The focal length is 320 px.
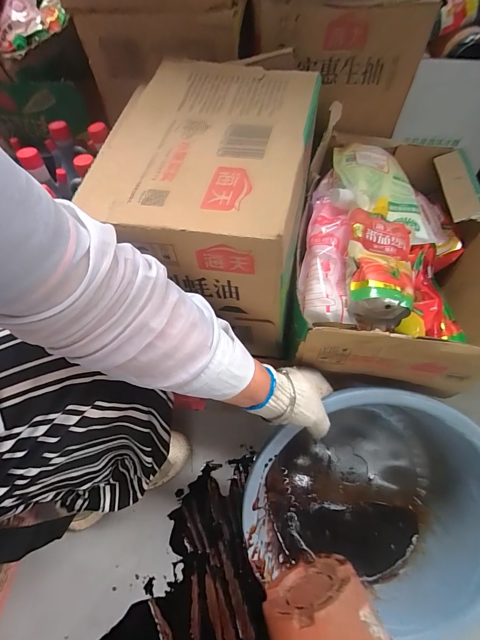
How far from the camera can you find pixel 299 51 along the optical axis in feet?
1.564

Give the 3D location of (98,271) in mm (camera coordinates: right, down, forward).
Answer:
(-92, -31, 206)

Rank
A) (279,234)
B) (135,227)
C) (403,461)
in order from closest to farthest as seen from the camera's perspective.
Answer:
(279,234), (135,227), (403,461)

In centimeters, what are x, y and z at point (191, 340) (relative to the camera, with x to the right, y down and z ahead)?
(-4.2, 1.8, 27.4)

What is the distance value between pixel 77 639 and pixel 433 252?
78.3 cm

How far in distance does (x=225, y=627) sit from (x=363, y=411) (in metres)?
0.399

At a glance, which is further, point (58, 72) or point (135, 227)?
point (58, 72)

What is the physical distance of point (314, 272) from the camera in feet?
1.325

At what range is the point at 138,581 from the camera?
0.530m

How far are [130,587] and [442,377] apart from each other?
58.3 cm

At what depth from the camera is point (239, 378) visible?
31.7 centimetres

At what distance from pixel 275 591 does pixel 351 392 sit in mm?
232

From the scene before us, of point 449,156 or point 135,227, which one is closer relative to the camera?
point 135,227

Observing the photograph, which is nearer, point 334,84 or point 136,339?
point 136,339

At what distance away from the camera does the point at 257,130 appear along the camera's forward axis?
359 mm

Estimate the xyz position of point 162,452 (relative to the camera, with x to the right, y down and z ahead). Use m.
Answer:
(-0.115, 0.197, 0.474)

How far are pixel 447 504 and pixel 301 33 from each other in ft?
2.423

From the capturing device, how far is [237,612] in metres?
0.504

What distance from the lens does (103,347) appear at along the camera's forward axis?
0.244 metres

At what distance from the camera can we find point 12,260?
0.536 ft

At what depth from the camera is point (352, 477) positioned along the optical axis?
560mm

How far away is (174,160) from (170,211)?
0.255 feet

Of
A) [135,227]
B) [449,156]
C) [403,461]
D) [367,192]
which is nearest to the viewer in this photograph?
[135,227]
